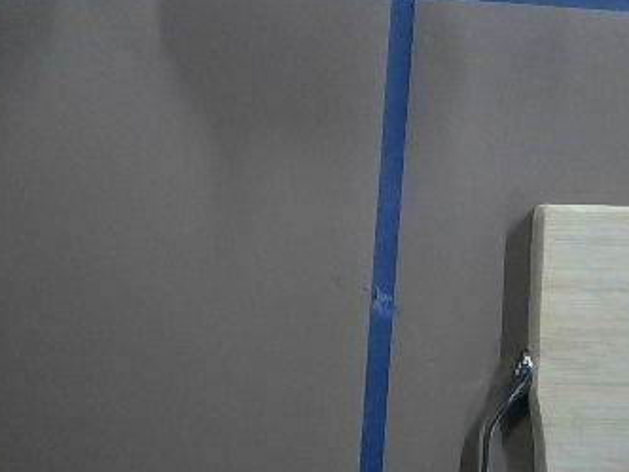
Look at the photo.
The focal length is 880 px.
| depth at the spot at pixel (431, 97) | 357 mm |
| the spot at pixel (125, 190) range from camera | 359 mm |
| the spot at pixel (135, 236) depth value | 359 mm |
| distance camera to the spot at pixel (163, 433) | 361 mm |
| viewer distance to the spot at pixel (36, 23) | 357 mm |
